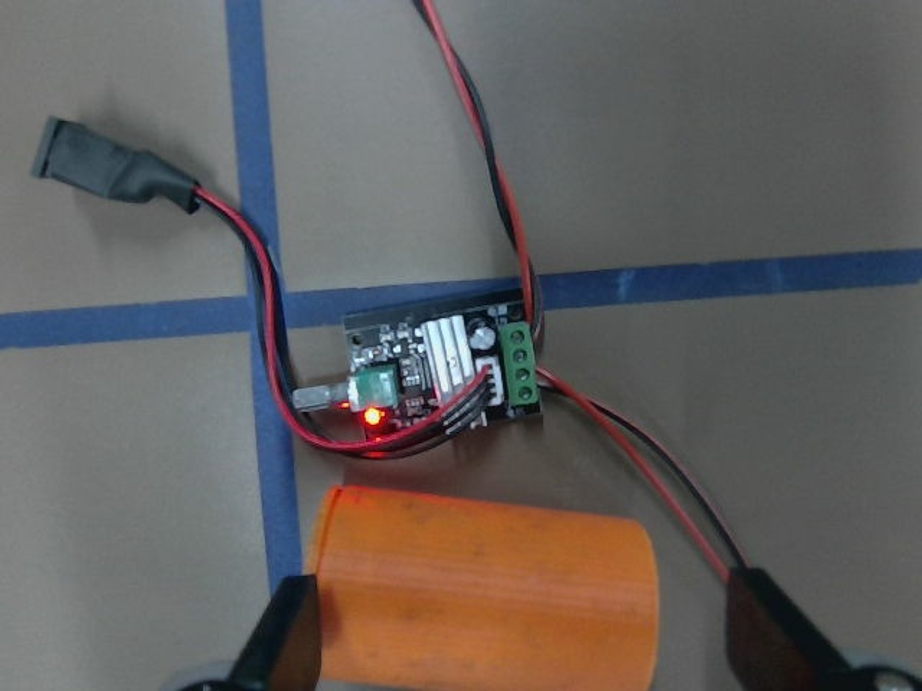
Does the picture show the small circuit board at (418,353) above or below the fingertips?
In the picture, the small circuit board at (418,353) is above the fingertips.
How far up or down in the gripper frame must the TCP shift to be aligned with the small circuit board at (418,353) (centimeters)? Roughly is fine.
5 cm up.
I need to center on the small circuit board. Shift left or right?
Easy: left.
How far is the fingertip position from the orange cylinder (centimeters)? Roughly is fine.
2 cm away.
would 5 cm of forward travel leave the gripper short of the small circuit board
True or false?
false
